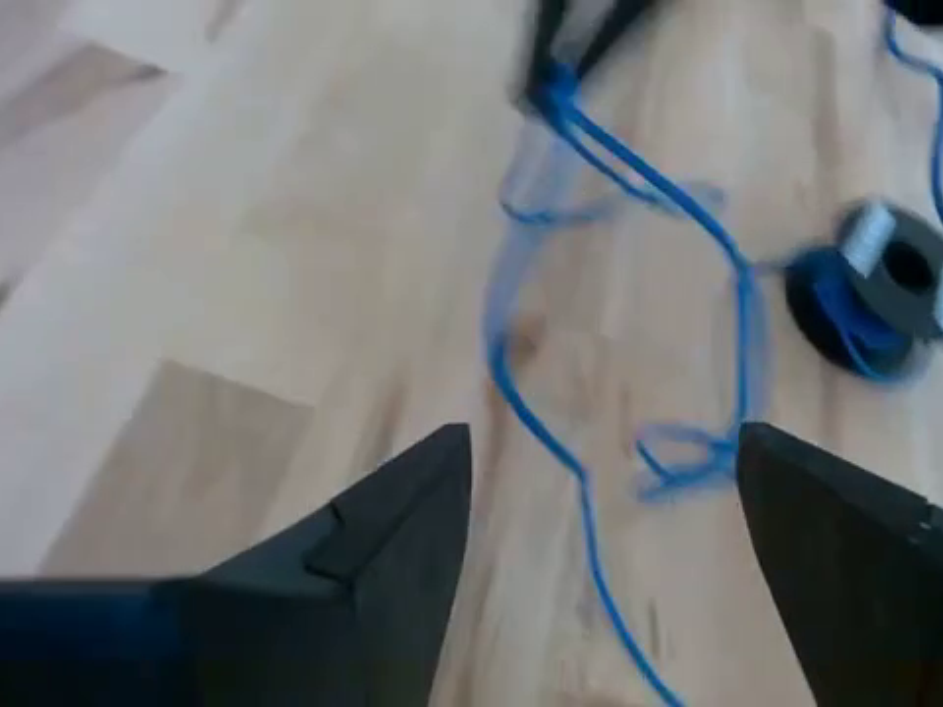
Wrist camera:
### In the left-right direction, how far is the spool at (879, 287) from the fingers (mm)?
About 115 mm right, I think.

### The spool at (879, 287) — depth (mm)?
239 mm from the camera.

